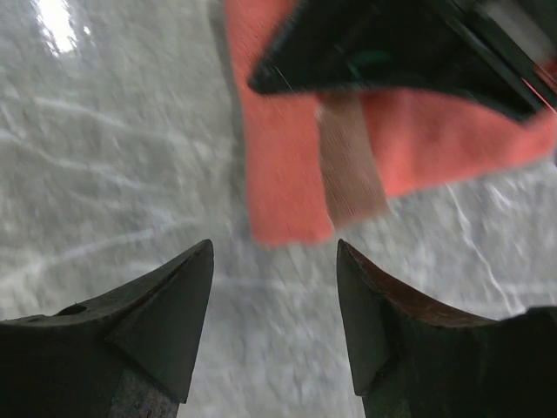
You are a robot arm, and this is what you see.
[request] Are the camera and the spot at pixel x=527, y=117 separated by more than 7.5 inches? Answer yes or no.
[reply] no
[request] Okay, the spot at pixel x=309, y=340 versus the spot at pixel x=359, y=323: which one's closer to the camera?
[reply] the spot at pixel x=359, y=323
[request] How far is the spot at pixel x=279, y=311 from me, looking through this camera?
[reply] 9.6 inches
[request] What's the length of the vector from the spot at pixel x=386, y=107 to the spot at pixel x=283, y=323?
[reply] 6.4 inches
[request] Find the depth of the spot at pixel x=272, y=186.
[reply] 7.3 inches
